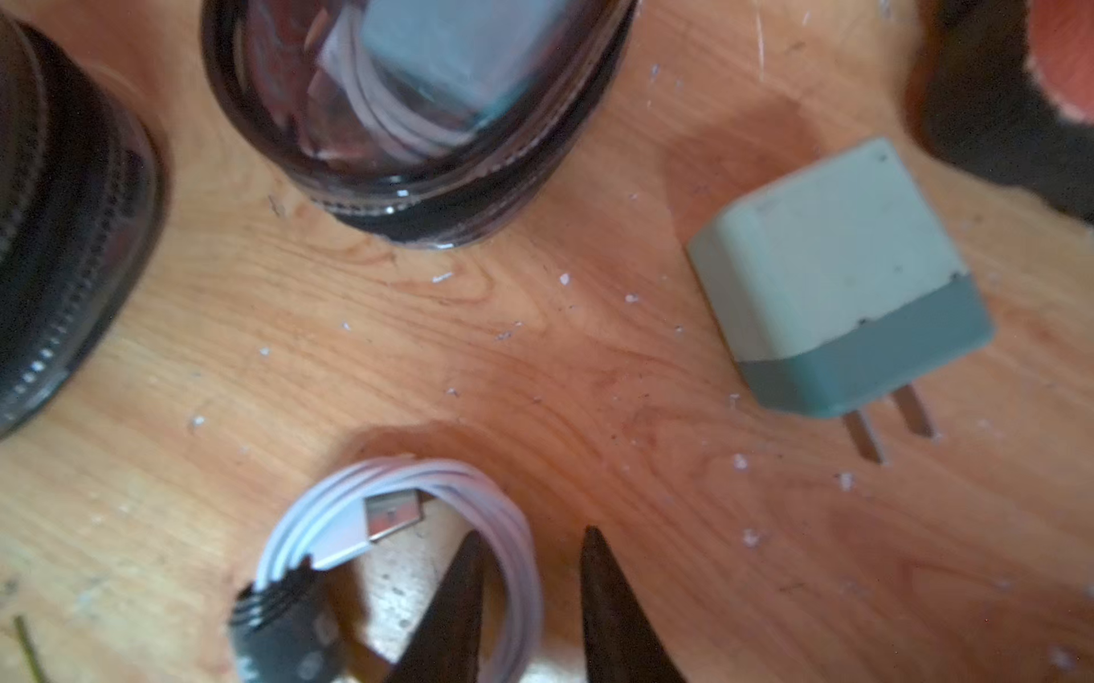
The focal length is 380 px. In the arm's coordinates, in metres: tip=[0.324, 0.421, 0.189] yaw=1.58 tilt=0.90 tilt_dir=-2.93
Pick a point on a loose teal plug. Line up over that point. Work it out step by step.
Loose teal plug: pixel (829, 267)
Where the gripper would land: (545, 548)
Error right in the picture: about 0.074 m
Error up in the picture: about 0.058 m
Picture right, in the arm's axes = (cos(yaw), sin(yaw)) = (cos(1.58), sin(1.58)) = (-0.009, 1.000)
Picture up, in the arm's axes = (-sin(yaw), cos(yaw)) = (-1.000, -0.009)
Move = error right * picture right + error up * picture up = 0.074 * (-0.009, 1.000) + 0.058 * (-1.000, -0.009) = (-0.059, 0.073) m
Target = tip + move = (0.324, 0.421) + (-0.059, 0.073) = (0.265, 0.494) m
Distance to move = sqrt((-0.059)^2 + 0.073^2) = 0.094 m
Lined up before the move (within 0.02 m)? 0.094 >= 0.02, so no
